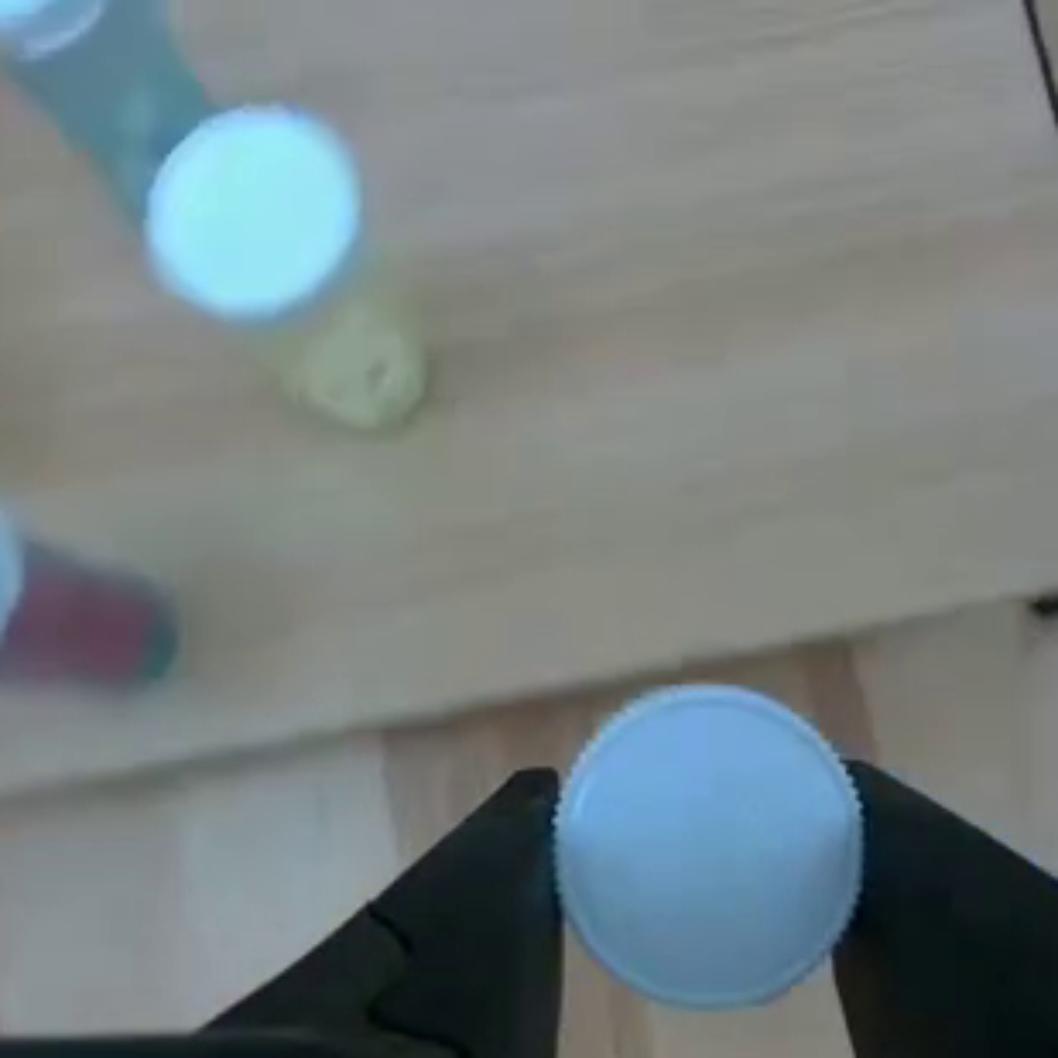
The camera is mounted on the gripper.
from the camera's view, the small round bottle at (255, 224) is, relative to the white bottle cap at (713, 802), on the left.
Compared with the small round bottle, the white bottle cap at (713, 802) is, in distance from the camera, closer.
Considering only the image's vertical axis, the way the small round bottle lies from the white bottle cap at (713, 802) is up.
